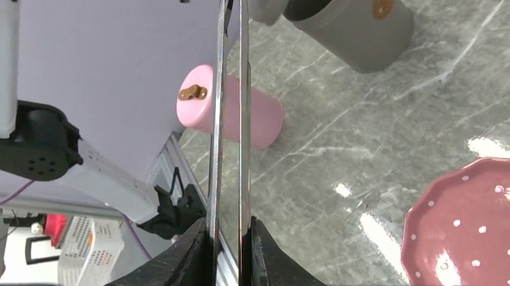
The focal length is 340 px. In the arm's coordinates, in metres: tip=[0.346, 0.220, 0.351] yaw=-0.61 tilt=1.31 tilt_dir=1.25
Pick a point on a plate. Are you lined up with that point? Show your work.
Plate: at (457, 225)
Where the gripper would land if it went straight down: (467, 263)
Gap right in the picture ≈ -0.002 m
Gap up in the picture ≈ 0.041 m
Picture right, in the arm's axes = (cos(yaw), sin(yaw)) = (cos(-0.61), sin(-0.61)) = (0.820, -0.573)
Picture up, in the arm's axes = (-sin(yaw), cos(yaw)) = (0.573, 0.820)
Move = gap right × picture right + gap up × picture up = -0.002 × (0.820, -0.573) + 0.041 × (0.573, 0.820) = (0.022, 0.035) m
New position = tip + move = (0.346, 0.220) + (0.022, 0.035) = (0.368, 0.255) m
Distance to move = √(0.022² + 0.035²) = 0.041 m
Lined up (within 0.02 m)? 0.041 ≥ 0.02, so no
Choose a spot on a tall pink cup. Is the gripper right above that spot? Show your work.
Tall pink cup: at (195, 117)
Where the gripper would land if it went straight down: (467, 263)
Gap right in the picture ≈ -0.296 m
Gap up in the picture ≈ 0.238 m
Picture right, in the arm's axes = (cos(yaw), sin(yaw)) = (cos(-0.61), sin(-0.61)) = (0.820, -0.573)
Picture up, in the arm's axes = (-sin(yaw), cos(yaw)) = (0.573, 0.820)
Move = gap right × picture right + gap up × picture up = -0.296 × (0.820, -0.573) + 0.238 × (0.573, 0.820) = (-0.106, 0.365) m
New position = tip + move = (0.346, 0.220) + (-0.106, 0.365) = (0.240, 0.585) m
Distance to move = √((-0.106)² + 0.365²) = 0.380 m
Lined up (within 0.02 m)? 0.380 ≥ 0.02, so no
